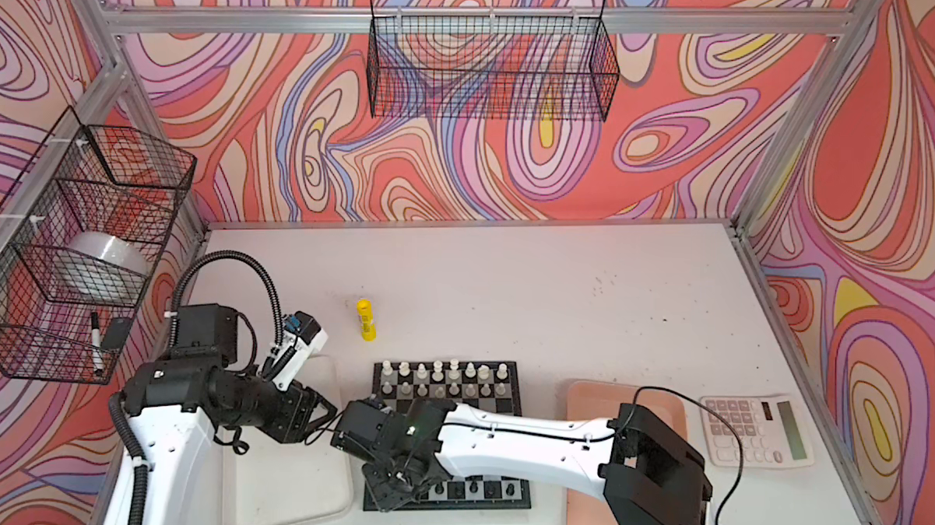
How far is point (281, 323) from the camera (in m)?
0.679
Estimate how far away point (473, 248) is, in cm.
126.3
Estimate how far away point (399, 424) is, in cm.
66.8
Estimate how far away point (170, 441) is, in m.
0.483
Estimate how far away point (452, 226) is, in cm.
127.1
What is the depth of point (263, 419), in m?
0.658
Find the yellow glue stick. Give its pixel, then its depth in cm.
(364, 306), 98.9 cm
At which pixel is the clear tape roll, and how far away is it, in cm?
(122, 252), 74.6 cm
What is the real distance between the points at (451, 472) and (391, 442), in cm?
8.6
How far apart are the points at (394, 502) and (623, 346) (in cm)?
53.1
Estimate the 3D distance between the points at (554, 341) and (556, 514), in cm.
31.0
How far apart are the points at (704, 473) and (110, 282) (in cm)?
72.5
